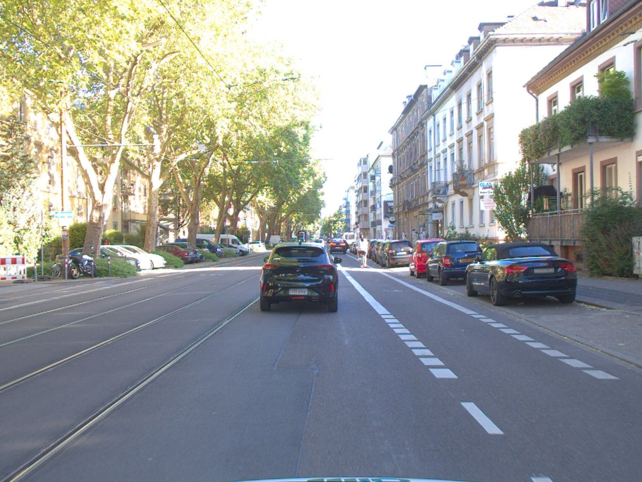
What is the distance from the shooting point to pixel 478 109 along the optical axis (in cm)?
4189

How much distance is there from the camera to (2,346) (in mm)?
10108

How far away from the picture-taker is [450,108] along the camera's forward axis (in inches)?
1993

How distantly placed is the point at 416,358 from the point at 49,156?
50.3 metres

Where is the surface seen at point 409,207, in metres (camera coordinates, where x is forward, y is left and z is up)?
(72.80, -9.93, 3.55)

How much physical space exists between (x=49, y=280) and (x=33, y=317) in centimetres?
1480

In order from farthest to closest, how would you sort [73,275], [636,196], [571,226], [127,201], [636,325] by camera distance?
[127,201]
[73,275]
[571,226]
[636,196]
[636,325]

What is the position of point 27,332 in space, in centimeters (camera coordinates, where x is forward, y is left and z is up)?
(1148, 519, -155)

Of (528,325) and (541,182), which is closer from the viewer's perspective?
(528,325)

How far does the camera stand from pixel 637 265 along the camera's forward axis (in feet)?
60.6

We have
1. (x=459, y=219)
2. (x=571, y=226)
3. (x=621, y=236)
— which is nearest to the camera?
(x=621, y=236)

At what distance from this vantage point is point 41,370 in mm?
7836

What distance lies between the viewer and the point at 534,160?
85.7 ft

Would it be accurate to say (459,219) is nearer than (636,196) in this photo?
No

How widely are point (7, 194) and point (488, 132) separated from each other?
28.8m

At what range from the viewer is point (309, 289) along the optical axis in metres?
13.1

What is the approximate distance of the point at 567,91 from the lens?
26.7 m

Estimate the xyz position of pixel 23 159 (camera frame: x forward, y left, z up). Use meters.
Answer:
(39.72, 18.21, 4.73)

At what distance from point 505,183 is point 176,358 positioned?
2460 cm

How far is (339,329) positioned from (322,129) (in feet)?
220

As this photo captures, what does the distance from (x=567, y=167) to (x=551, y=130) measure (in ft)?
11.8

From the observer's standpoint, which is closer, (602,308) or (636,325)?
(636,325)

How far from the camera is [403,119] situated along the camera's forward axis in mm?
76095
